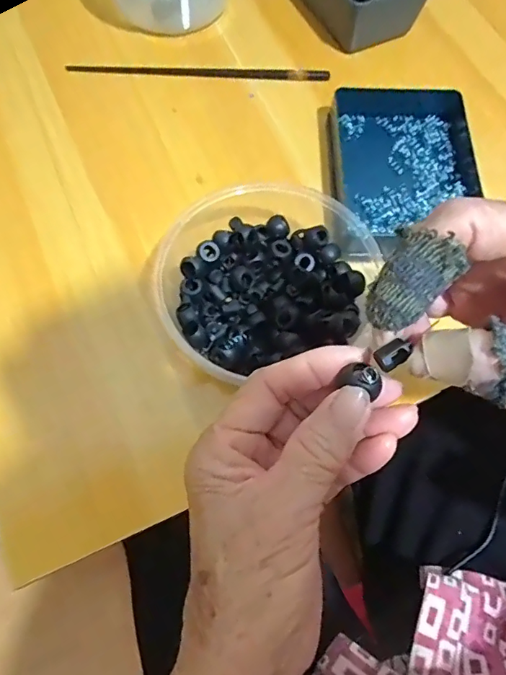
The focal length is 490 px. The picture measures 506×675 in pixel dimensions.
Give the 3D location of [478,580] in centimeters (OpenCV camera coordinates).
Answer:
(16.6, 17.9, 36.1)

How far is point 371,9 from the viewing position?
17.18 inches

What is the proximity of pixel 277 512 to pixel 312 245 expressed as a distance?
0.207 metres

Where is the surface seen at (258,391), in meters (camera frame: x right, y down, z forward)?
(0.002, 0.023, 0.208)

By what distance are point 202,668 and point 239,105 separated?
0.415 m

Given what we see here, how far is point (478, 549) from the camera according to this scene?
37.4 centimetres

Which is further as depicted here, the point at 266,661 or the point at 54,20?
the point at 54,20

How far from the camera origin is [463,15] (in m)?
0.481

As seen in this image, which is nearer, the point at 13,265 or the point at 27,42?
the point at 13,265

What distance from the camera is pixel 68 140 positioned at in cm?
41.5

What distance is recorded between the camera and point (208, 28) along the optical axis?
468mm

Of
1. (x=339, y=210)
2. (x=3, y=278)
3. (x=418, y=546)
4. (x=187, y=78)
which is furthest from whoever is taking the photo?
(x=187, y=78)

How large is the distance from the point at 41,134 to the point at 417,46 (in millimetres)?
358

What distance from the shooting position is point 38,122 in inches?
16.61

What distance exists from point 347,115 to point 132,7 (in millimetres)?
231

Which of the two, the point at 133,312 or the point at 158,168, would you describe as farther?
the point at 158,168

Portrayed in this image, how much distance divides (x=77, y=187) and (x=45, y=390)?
171mm

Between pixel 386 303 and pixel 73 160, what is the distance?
332 mm

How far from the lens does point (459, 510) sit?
0.385 meters

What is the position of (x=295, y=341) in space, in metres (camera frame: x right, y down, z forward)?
(0.026, 0.002, 0.303)

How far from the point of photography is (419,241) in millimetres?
175

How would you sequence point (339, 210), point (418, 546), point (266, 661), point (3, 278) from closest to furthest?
point (266, 661)
point (339, 210)
point (3, 278)
point (418, 546)

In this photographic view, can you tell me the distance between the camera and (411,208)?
38.6cm
